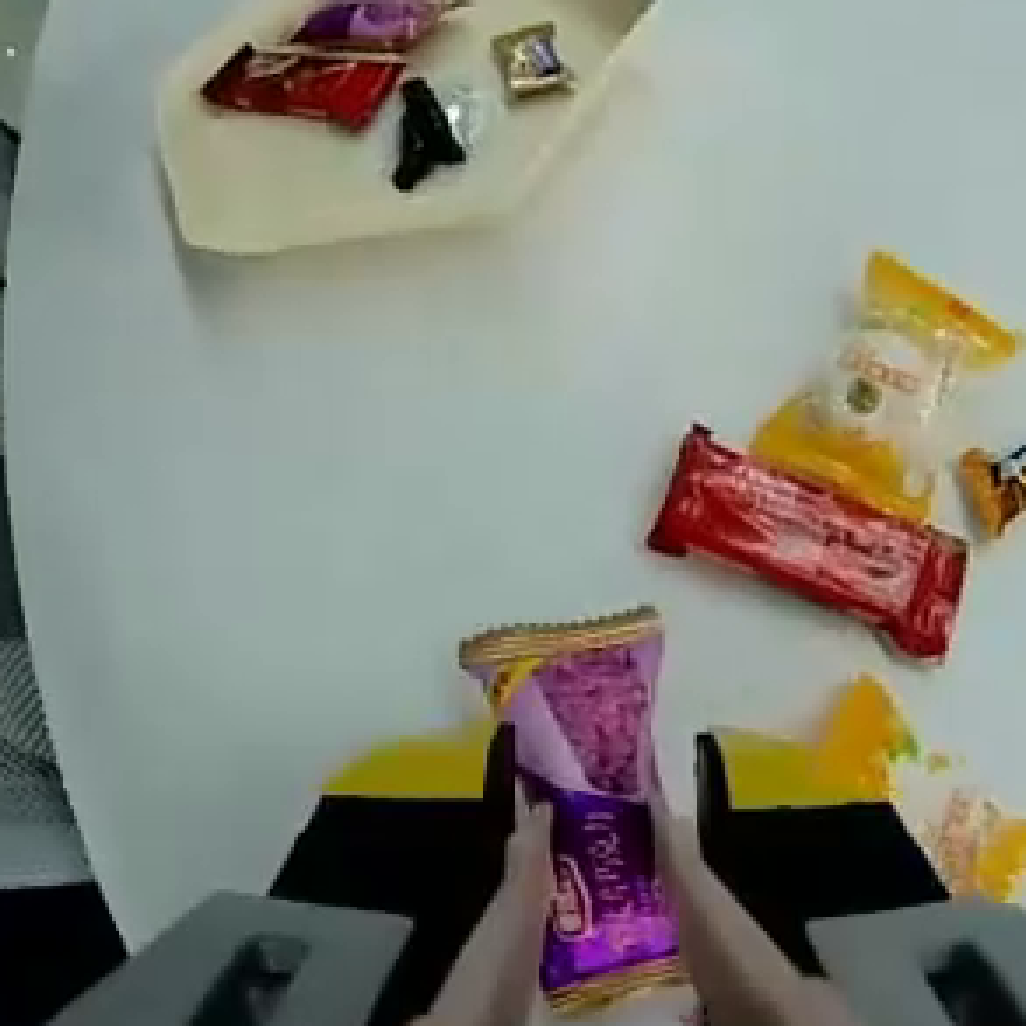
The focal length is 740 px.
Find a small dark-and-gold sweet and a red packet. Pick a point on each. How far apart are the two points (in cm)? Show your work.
Small dark-and-gold sweet: at (1024, 477), depth ~ 18.6 cm
Red packet: at (807, 544), depth ~ 18.0 cm
Offset in the image plane ~ 6.9 cm
Depth offset = 18.6 - 18.0 = 0.6 cm
Distance = sqrt(offset in the image plane**2 + depth offset**2) = sqrt(6.9**2 + 0.6**2) = 6.9 cm
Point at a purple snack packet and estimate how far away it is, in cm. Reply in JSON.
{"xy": [590, 814], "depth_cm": 10.8}
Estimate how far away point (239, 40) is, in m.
0.285
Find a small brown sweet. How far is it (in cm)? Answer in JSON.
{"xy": [530, 57], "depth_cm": 27.0}
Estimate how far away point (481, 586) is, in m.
0.194
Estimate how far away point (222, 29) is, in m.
0.278
